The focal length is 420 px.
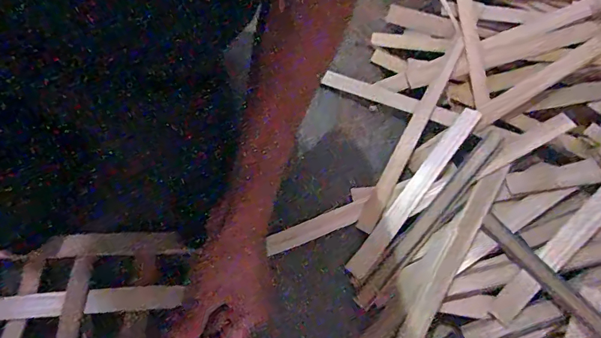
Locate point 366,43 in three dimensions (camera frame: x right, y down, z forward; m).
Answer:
(0.083, -0.158, 0.533)

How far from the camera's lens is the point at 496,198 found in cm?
43.8

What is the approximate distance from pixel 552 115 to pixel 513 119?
43 mm

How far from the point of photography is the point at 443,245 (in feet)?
1.40

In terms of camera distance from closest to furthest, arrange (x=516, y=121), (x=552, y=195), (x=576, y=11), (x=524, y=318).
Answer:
1. (x=524, y=318)
2. (x=552, y=195)
3. (x=516, y=121)
4. (x=576, y=11)

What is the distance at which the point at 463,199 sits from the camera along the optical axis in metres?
0.44

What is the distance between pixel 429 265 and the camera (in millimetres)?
420

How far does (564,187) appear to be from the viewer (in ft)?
1.42

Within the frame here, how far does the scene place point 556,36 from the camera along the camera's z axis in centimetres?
52.4

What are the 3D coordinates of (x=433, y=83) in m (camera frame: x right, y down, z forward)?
(0.159, -0.103, 0.508)

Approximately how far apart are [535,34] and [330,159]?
0.32 meters

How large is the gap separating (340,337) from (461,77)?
0.33 meters

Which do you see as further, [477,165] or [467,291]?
[477,165]

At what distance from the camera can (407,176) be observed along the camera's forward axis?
0.46m

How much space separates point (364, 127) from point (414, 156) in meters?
0.06

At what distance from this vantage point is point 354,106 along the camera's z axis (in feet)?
1.60

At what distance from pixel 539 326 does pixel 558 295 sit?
1.24 inches

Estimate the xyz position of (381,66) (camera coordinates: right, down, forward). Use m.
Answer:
(0.100, -0.128, 0.528)

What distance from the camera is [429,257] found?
0.42 metres

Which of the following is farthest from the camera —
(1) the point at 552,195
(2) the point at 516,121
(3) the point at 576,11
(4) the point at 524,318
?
(3) the point at 576,11

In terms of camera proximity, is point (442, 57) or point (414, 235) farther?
point (442, 57)

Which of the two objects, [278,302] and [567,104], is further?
[567,104]

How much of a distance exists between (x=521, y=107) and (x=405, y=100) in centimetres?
13.3
